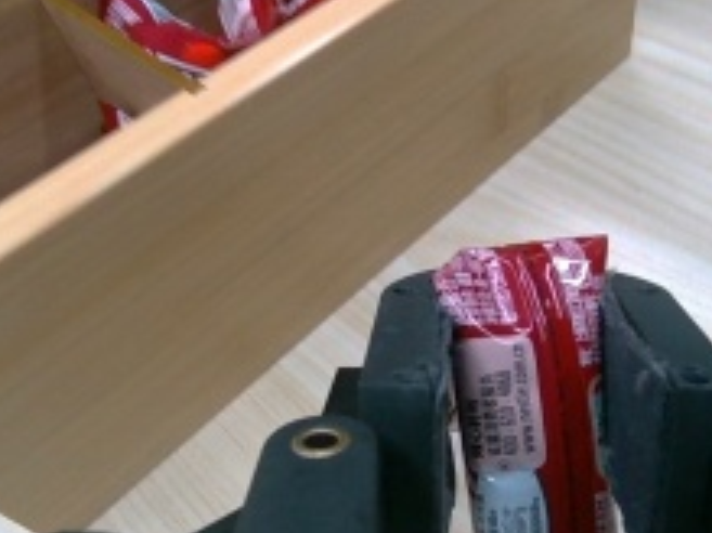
Question: Estimate the real-world distance between the spot at column 79, row 440 and the red sachet at column 518, row 446. Give it in centimetres. Leave out the unit.
Answer: 10.8

Question: What's the spatial distance between the spot at column 190, row 453 and the spot at column 538, row 407? Give it in centimetres. Leave out the unit.
Answer: 11.9

Question: Along the viewing direction, how far away is the spot at column 538, row 407? Give it in centimetres. Leave out the unit.
Answer: 8.2

Question: I'm wondering how far the spot at column 632, row 40 is from the spot at column 300, row 388. Give it in centimetres. Leave out the unit.
Answer: 17.6

Question: How far is the red sachet at column 518, row 446 from where the picture was taken? Give it in centimetres. Leave out the unit.
Answer: 8.3

Question: The spot at column 79, row 440 is it farther from camera than the spot at column 300, row 388? (yes/no)
Answer: no

